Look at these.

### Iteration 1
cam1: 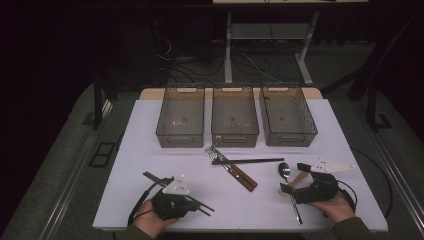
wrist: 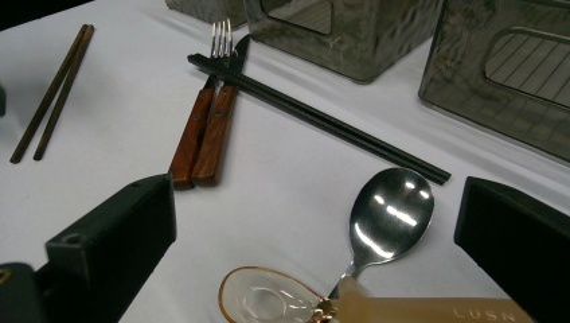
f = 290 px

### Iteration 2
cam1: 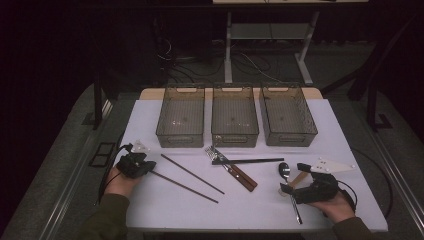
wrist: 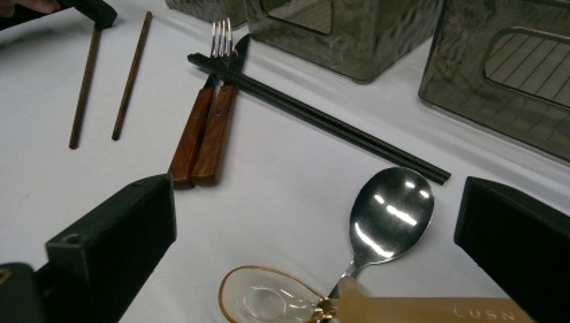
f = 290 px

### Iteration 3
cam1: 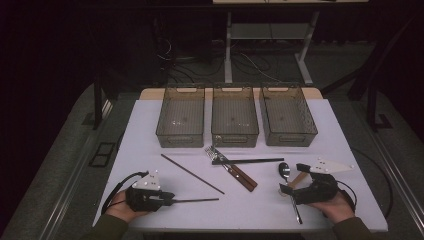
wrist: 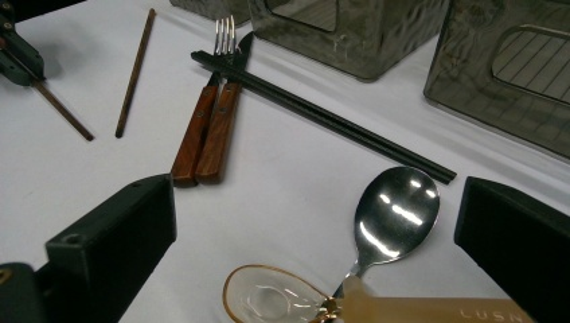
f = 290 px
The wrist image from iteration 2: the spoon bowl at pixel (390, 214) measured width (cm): 3.6
